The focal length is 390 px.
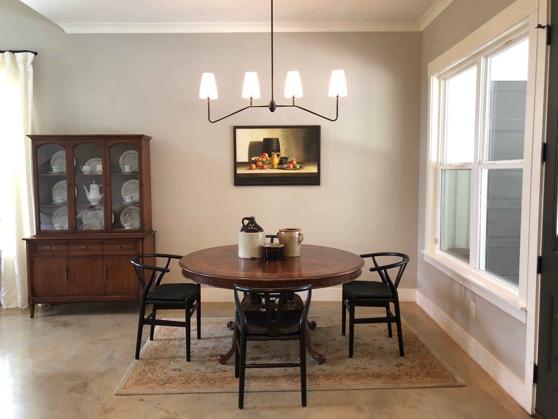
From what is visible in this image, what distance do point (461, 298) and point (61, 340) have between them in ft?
10.8

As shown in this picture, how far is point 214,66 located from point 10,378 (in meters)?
3.21

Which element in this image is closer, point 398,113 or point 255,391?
point 255,391

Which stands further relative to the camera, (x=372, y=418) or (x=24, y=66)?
(x=24, y=66)

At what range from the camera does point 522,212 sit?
7.56ft

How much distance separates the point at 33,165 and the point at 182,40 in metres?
1.93

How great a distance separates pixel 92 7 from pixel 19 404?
10.8 feet

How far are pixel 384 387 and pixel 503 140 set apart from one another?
1.84 meters

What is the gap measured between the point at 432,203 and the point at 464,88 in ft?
3.64

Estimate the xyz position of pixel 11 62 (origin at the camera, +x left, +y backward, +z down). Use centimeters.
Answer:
(270, -396, -148)

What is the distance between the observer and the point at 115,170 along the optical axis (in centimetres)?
389

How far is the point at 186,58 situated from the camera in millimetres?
4082

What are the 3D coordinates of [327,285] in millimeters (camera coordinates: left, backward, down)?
(-304, -2473, 479)

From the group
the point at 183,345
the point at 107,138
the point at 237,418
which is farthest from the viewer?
the point at 107,138

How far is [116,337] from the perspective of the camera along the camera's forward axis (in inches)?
130

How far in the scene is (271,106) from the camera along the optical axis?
275cm

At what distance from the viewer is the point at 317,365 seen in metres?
2.77

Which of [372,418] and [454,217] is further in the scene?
[454,217]

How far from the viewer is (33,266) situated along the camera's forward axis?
380 centimetres

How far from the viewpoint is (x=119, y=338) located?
3297 millimetres

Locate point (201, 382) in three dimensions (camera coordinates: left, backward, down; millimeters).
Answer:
(505, -2555, 1125)

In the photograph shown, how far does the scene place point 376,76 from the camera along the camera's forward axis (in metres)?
4.10

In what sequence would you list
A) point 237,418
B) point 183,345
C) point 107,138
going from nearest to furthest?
point 237,418 → point 183,345 → point 107,138
